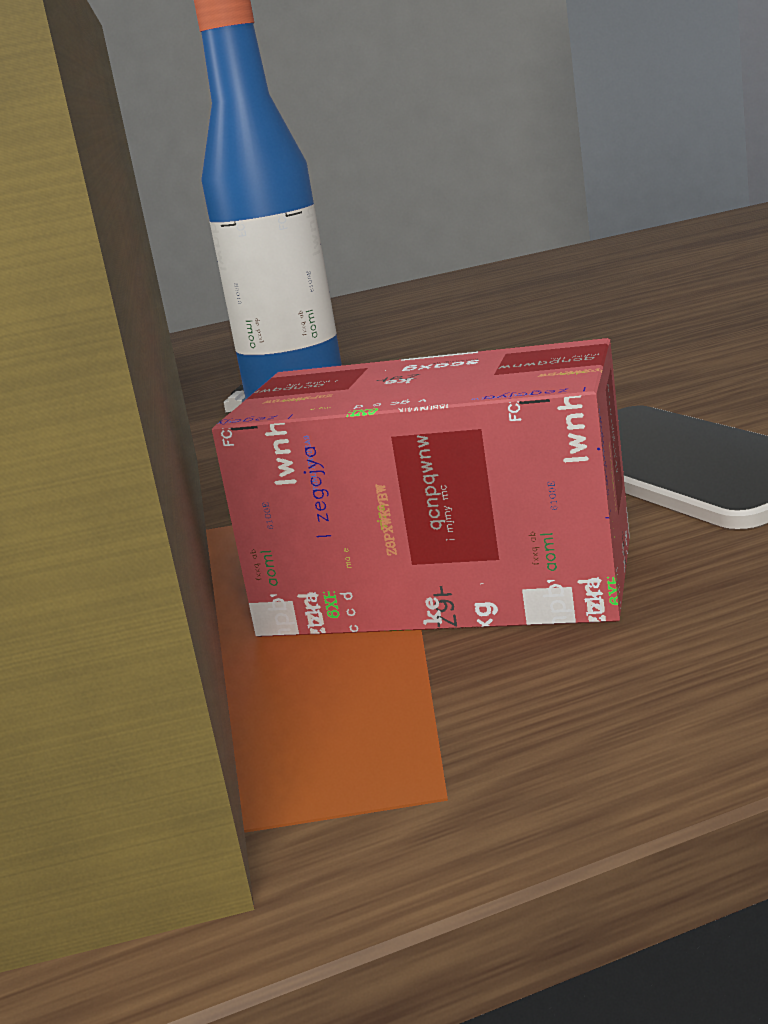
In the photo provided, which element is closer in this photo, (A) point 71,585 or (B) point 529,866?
(A) point 71,585

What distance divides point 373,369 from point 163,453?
0.484 feet

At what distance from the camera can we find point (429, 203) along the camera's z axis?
140.96 inches

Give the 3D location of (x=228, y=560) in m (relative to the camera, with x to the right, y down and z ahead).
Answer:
(-0.064, 0.020, 0.507)

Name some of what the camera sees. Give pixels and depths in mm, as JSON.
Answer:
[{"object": "phone", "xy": [695, 467], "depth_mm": 501}]

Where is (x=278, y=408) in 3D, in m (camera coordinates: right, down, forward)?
(-0.036, -0.035, 0.414)

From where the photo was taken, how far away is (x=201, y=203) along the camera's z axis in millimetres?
3907

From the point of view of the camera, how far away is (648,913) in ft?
0.958

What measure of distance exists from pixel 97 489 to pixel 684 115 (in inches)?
68.65

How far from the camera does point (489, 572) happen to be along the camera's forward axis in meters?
0.401

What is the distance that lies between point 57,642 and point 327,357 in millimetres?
465

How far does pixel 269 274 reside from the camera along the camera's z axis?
681 mm

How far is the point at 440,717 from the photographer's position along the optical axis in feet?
1.178

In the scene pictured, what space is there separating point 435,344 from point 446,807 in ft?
1.831

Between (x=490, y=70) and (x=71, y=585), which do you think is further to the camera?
(x=490, y=70)

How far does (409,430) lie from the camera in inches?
15.32

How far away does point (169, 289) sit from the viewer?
408.1 cm
